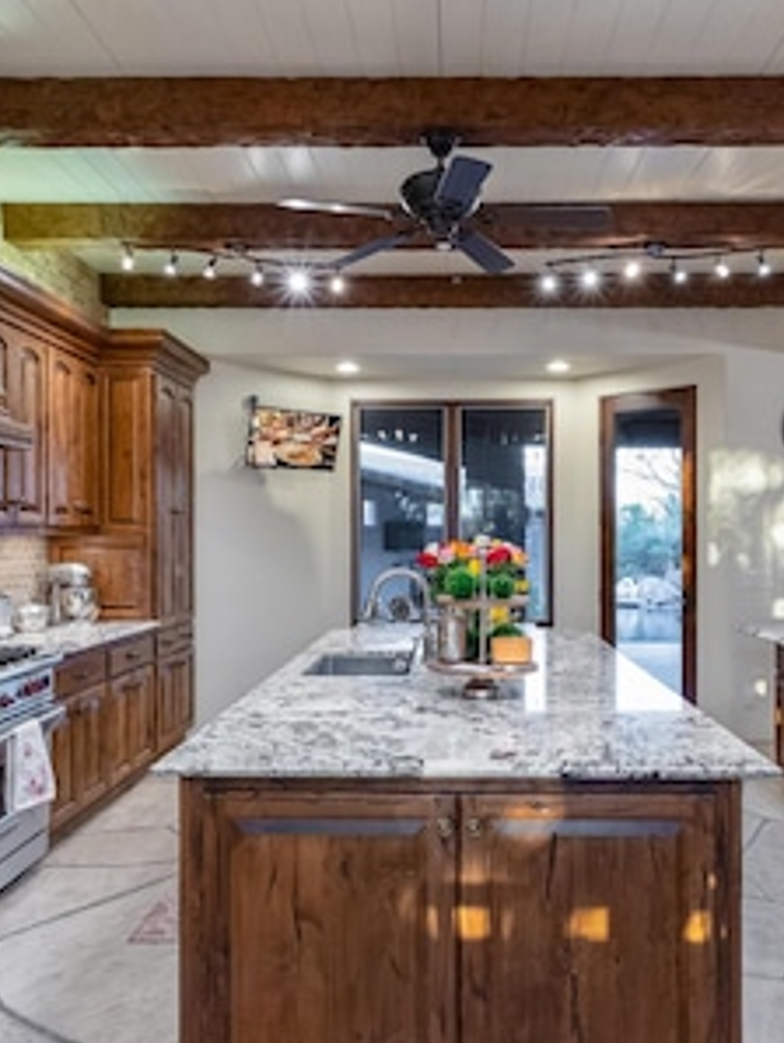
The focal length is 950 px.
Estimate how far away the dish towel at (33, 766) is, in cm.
360.6
